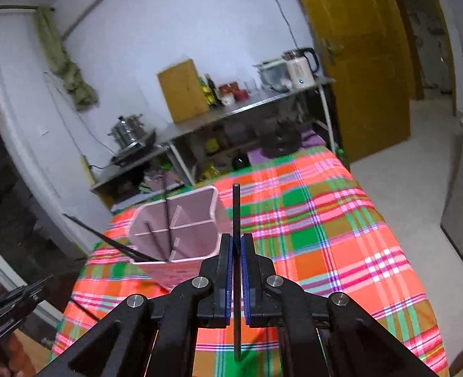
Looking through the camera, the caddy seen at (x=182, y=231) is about 28.1 cm away.
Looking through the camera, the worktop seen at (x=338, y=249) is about 27.8 cm away.
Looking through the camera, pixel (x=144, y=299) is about 6.7 cm away.
